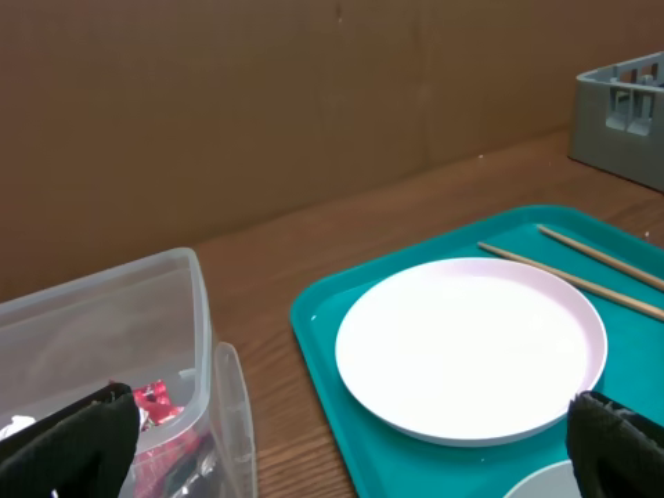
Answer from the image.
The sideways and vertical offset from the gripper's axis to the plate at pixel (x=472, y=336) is 8.9 centimeters right and 13.6 centimeters down.
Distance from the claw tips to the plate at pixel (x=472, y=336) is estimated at 26.2 centimeters.
